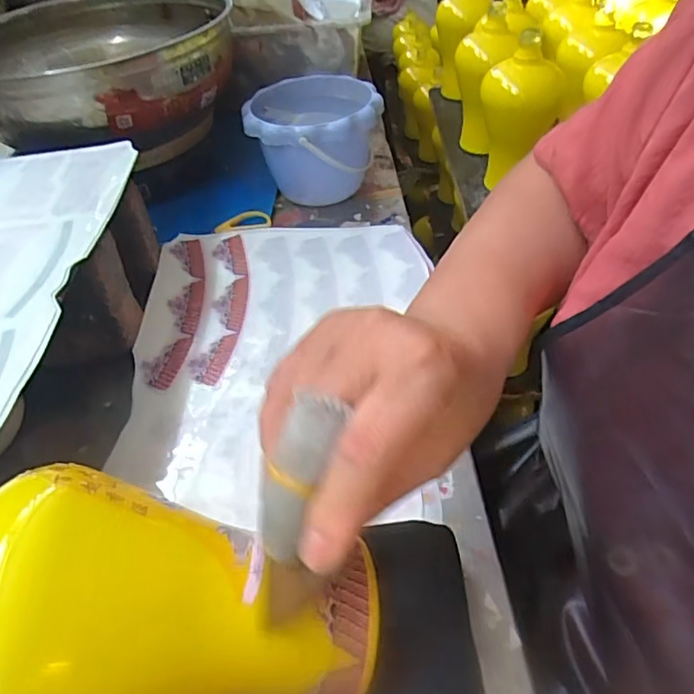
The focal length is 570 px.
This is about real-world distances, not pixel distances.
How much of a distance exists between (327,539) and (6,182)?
47.0 cm

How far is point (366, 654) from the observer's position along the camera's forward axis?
0.806 feet

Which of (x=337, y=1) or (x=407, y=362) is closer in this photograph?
(x=407, y=362)

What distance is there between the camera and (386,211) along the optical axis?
663mm

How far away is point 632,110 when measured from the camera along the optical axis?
26.8cm

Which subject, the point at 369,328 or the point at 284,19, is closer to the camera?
the point at 369,328

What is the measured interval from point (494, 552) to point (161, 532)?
9.02 inches

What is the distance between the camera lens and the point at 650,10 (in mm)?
846

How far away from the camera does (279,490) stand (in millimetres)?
210

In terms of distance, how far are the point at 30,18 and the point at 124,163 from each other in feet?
1.21

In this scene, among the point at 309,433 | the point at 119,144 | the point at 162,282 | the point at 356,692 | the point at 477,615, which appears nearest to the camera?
the point at 309,433

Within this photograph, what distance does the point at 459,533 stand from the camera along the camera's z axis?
38.6cm

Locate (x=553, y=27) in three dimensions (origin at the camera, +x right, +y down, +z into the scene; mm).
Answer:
(335, -519, 885)

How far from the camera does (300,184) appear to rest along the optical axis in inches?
25.73

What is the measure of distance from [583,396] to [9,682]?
25.2cm

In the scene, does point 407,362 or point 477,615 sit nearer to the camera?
point 407,362

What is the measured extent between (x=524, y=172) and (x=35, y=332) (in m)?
0.34

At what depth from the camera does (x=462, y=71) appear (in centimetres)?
79.5

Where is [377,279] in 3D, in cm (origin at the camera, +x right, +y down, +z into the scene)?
(3.1, -6.9, 57.8)

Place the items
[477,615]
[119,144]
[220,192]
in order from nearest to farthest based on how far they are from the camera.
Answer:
[477,615]
[119,144]
[220,192]

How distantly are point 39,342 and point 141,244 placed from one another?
0.21 metres

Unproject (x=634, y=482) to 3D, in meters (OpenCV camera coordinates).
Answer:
(0.117, 0.054, 0.239)

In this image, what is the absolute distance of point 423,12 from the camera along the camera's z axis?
192.3cm
